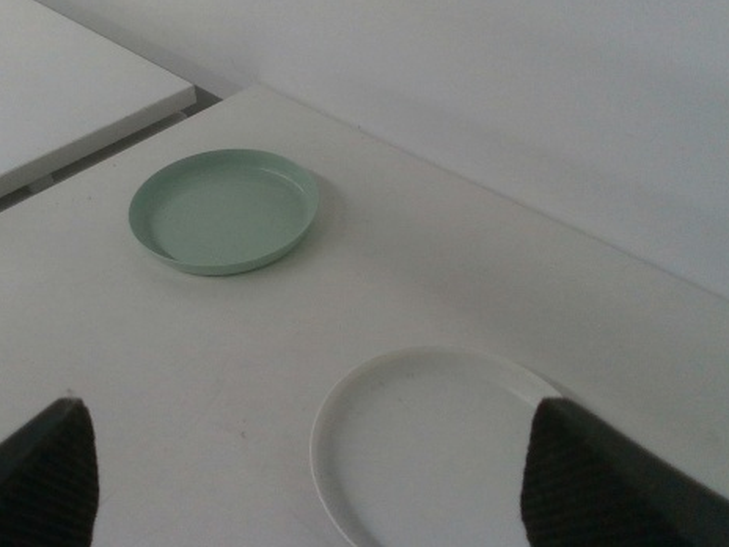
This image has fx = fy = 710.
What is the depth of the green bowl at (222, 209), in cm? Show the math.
Real size ≈ 17.8 cm
Edges: (129, 212), (315, 212)
Size in the image = 315 - 129 = 186 px
Depth = focal length × real size / size in the image = 710 × 17.8 / 186 = 67.9 cm
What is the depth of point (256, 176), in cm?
73.5
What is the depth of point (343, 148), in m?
0.77
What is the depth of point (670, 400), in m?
0.51
